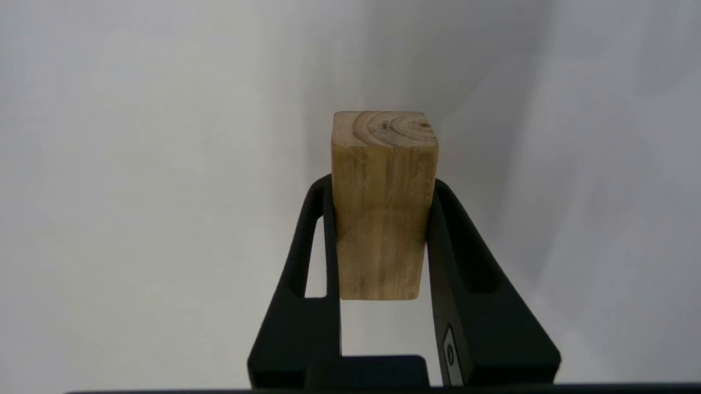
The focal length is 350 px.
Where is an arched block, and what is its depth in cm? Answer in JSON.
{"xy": [384, 208], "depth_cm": 10.1}
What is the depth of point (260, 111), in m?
0.14
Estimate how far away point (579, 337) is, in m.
0.19
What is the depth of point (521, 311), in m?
0.07
